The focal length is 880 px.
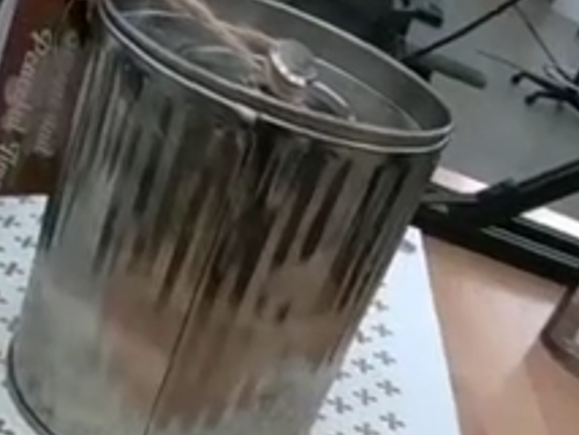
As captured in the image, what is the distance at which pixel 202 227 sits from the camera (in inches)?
6.35

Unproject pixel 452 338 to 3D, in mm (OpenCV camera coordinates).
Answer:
(114, 84, 603)

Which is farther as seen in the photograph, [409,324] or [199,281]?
[409,324]

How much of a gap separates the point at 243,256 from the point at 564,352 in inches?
20.38

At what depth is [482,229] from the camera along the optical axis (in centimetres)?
75.2

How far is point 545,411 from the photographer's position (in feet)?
1.838

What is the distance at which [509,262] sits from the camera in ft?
2.487

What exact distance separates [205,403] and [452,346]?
0.435 m

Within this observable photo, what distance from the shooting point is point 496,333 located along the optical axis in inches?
25.06

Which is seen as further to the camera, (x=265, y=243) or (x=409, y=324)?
(x=409, y=324)

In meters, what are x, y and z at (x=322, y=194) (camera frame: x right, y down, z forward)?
(0.006, -0.004, 0.160)

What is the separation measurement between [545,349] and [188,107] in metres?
0.537

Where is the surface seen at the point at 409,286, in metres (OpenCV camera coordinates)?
(0.045, 0.026, 0.325)

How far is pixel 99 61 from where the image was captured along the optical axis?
168 millimetres

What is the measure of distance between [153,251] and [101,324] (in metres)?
0.021

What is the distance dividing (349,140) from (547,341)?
53.0 centimetres

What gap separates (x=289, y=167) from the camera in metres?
0.156

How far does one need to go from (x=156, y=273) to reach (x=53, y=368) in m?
0.038

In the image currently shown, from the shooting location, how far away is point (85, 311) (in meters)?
0.177

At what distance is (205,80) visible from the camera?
6.05 inches

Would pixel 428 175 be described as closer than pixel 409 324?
Yes
